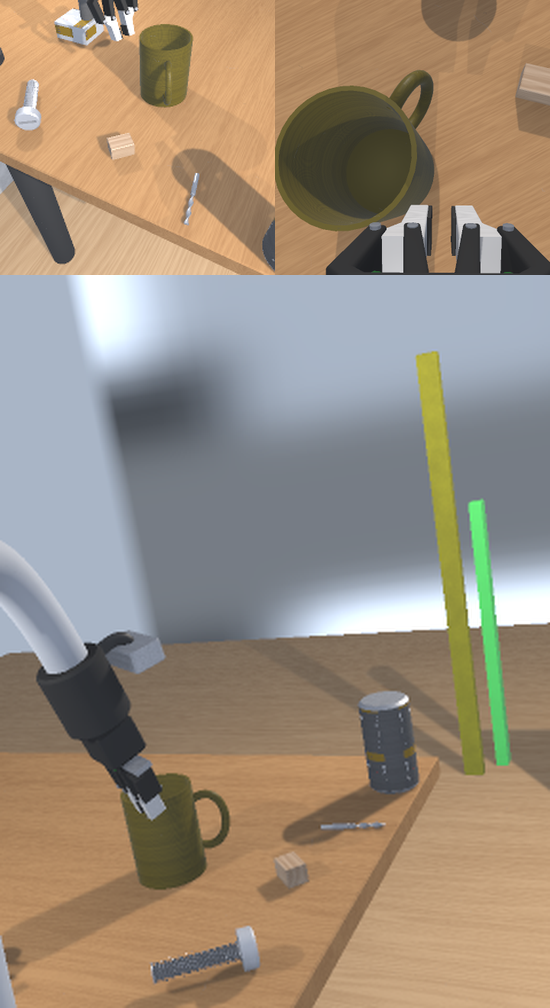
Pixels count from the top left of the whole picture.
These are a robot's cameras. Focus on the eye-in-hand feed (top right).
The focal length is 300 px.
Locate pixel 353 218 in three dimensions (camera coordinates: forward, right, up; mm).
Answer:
(210, -40, -54)

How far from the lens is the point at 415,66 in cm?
29.2

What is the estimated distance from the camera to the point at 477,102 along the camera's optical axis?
27.5cm

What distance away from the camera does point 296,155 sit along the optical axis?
0.198 metres

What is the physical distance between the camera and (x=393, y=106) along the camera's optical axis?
174 millimetres

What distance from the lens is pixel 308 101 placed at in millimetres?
183

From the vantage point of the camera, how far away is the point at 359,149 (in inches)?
11.03

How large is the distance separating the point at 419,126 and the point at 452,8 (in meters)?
0.123

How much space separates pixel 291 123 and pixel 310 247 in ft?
0.459

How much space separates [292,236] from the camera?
27.9 cm

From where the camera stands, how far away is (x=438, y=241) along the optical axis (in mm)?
257

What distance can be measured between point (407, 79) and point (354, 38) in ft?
0.464

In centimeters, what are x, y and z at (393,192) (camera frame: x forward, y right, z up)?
(26.8, -1.6, -4.8)
